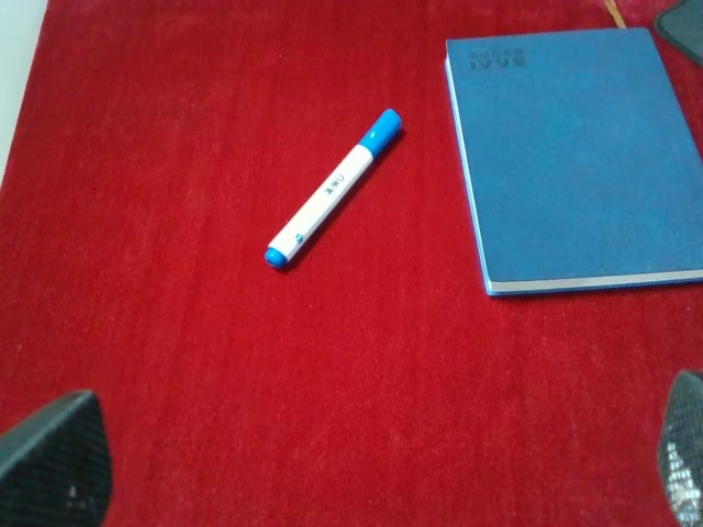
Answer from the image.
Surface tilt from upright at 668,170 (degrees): 88°
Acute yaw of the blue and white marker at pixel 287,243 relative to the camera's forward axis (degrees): 38°
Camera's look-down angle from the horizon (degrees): 62°
